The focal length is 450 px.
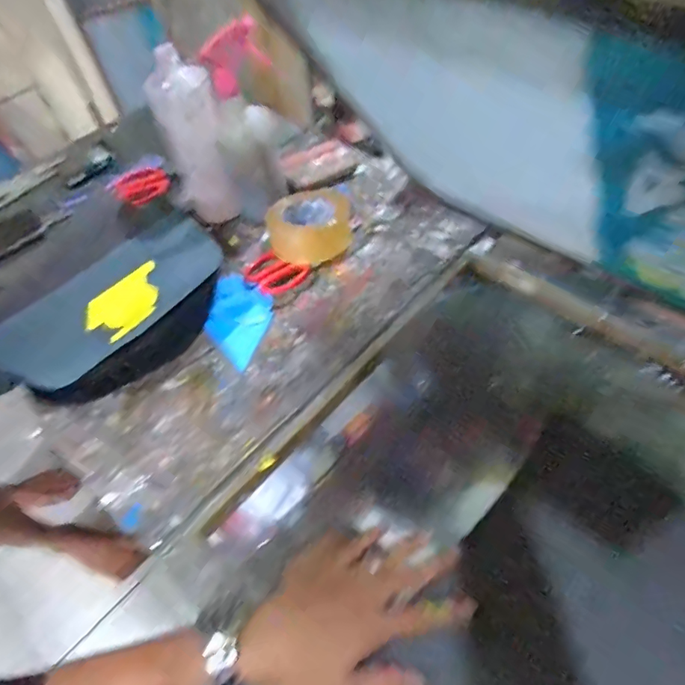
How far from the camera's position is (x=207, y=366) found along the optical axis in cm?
56.2

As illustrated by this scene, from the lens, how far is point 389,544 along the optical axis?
40.2 centimetres

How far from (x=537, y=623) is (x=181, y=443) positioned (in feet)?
1.285

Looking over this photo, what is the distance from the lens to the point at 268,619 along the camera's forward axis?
35.0cm

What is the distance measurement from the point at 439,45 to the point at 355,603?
58.3cm

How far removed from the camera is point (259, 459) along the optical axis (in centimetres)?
49.0

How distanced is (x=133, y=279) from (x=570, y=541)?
0.592 m

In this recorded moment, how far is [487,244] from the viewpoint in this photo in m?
0.669

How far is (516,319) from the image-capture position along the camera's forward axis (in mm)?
578

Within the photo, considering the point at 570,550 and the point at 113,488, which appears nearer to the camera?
the point at 570,550

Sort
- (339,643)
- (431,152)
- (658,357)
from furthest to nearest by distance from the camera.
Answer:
(431,152), (658,357), (339,643)

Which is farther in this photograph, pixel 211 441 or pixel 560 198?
pixel 560 198

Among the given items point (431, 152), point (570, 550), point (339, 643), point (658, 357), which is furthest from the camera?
point (431, 152)

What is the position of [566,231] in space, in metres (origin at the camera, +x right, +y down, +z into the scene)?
(0.308, -0.153, 0.624)

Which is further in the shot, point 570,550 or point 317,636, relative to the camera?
point 570,550

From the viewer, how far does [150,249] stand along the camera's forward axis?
2.077 feet

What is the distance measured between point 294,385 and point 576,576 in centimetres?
34.1

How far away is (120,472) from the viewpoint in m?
0.494

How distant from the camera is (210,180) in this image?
69.5cm

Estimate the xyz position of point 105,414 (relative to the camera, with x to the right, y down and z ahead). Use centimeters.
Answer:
(-28.2, 8.6, 53.7)

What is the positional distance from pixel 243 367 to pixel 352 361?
0.135 metres

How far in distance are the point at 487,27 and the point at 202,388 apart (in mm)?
529

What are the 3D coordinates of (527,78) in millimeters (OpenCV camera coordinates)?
(221, -315, 547)
